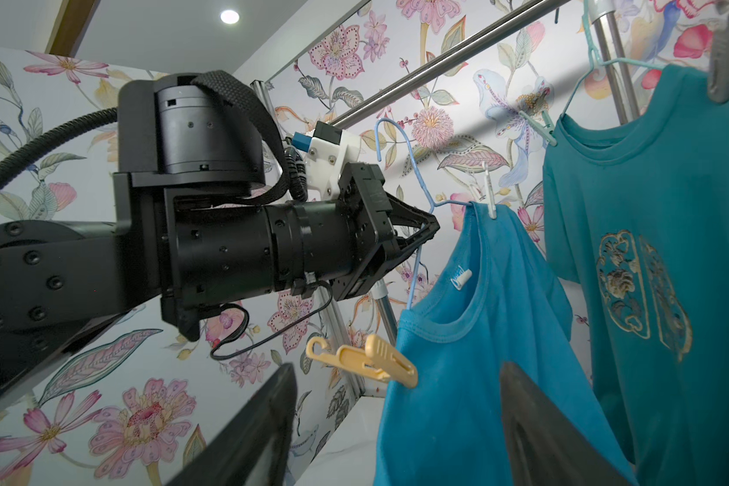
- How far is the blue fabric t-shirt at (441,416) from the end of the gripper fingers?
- The gap between the jaw tips and the blue fabric t-shirt at (441,416) is about 13.9 cm.
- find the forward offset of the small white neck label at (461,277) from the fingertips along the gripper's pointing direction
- The forward offset of the small white neck label at (461,277) from the gripper's fingertips along the gripper's pointing direction is 17.1 cm.
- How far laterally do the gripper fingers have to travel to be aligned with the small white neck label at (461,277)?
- Seen from the wrist camera, the small white neck label at (461,277) is offset from the fingertips by 6.2 cm to the right.
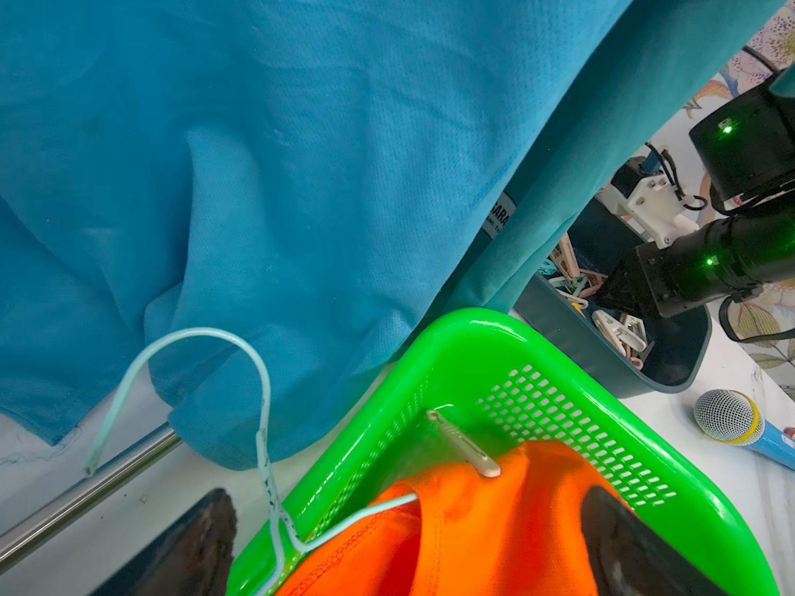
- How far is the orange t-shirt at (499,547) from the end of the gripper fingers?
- The gap between the jaw tips and the orange t-shirt at (499,547) is about 16.2 cm.
